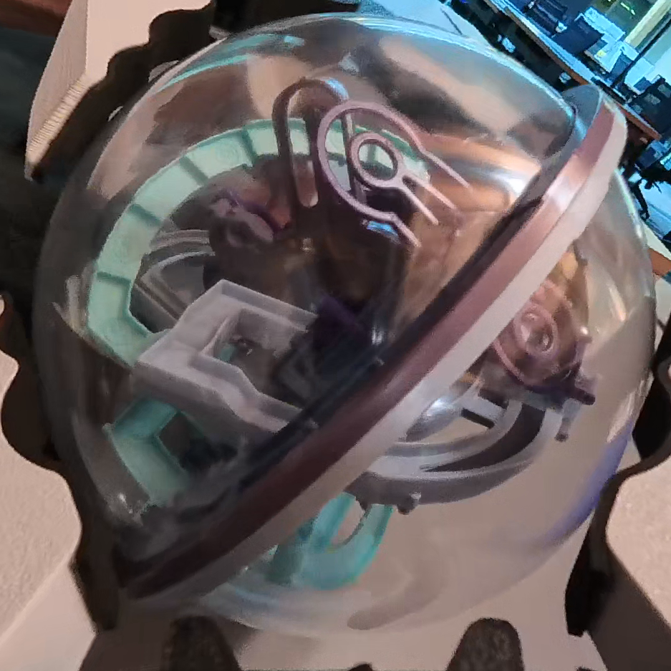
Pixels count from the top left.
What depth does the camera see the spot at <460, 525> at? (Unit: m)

Around 0.109 metres.

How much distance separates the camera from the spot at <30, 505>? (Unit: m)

About 0.074 metres.

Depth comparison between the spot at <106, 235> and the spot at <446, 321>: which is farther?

The spot at <106, 235> is the farther one.

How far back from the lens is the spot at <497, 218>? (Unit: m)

It's 0.093 metres away.

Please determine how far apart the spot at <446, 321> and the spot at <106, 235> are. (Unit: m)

Close to 0.065 metres.

